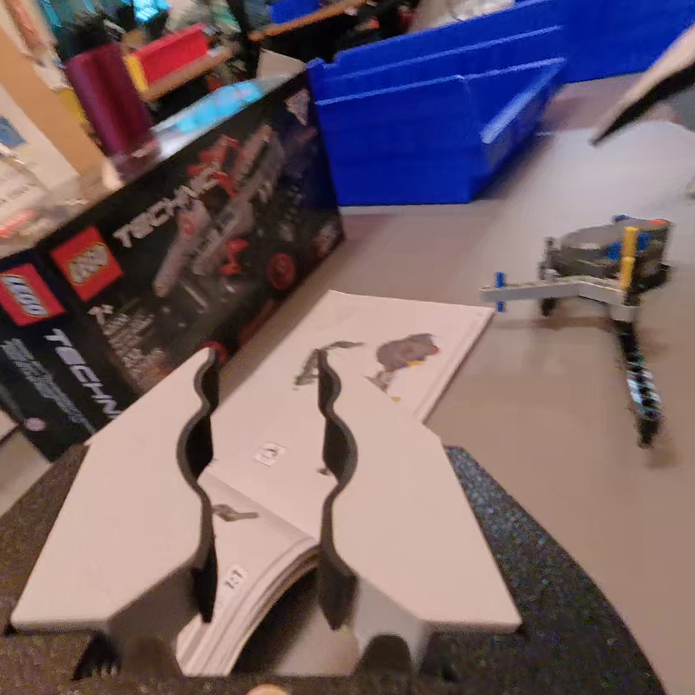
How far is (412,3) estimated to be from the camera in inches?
154.22

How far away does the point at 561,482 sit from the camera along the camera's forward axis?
0.21m

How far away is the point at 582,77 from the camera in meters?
0.65

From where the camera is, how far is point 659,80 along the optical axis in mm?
314

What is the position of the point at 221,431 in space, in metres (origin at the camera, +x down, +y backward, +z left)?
(0.056, -0.277, 0.084)

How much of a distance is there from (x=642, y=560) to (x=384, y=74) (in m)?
0.60

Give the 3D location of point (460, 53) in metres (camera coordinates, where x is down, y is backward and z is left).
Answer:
(-0.308, -0.566, -0.109)

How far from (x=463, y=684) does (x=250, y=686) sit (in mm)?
26

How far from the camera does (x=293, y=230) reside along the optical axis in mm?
386

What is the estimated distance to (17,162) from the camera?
0.32 m

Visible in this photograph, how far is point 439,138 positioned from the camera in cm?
42.2

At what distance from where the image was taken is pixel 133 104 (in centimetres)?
45.5

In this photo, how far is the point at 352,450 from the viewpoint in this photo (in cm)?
9.4

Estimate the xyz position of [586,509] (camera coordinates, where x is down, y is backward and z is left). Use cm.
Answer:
(7.0, -20.3, -9.6)
